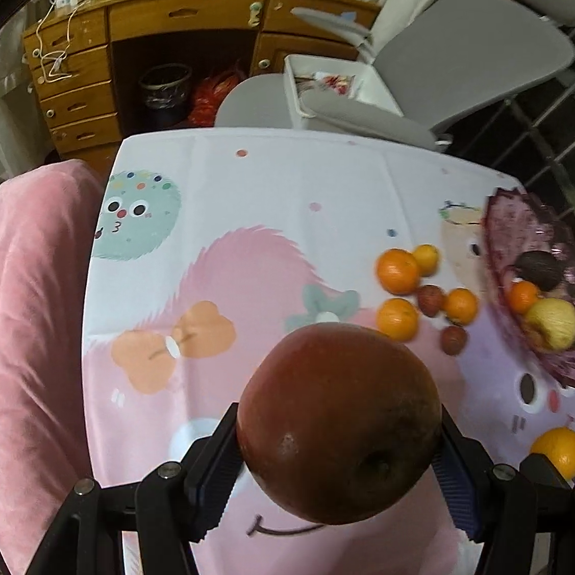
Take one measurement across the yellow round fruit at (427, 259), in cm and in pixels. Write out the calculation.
Physical size ≈ 3.2 cm
Edges: (422, 244), (433, 273)
Size in pixels = √((433 - 422)² + (273 - 244)²) = 31 px
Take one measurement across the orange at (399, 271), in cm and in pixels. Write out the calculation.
Physical size ≈ 4.2 cm
Edges: (375, 271), (419, 271)
Size in pixels = 419 - 375 = 44 px
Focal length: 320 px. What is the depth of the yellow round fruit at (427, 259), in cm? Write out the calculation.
Depth = focal length · physical size / size in pixels = 320 · 3.2 / 31 = 33.0 cm
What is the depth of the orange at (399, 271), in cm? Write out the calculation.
Depth = focal length · physical size / size in pixels = 320 · 4.2 / 44 = 30.5 cm
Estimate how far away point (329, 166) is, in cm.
34.5
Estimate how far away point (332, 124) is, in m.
0.370
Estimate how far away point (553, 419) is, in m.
0.346
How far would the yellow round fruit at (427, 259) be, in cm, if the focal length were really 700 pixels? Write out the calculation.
Depth = focal length · physical size / size in pixels = 700 · 3.2 / 31 = 72.3 cm
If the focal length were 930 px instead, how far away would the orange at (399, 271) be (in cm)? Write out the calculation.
Depth = focal length · physical size / size in pixels = 930 · 4.2 / 44 = 88.8 cm
